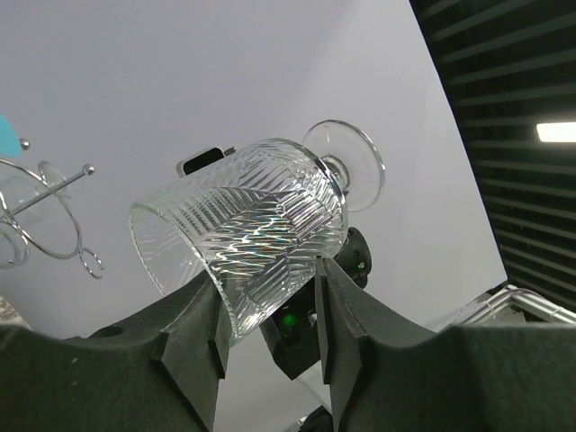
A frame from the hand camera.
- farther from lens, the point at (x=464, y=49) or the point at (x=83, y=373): the point at (x=464, y=49)
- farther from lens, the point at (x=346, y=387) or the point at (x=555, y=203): the point at (x=555, y=203)
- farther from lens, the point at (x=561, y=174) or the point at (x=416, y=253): the point at (x=561, y=174)
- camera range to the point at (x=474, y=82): 2.1 meters
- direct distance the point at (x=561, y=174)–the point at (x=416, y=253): 1.6 meters
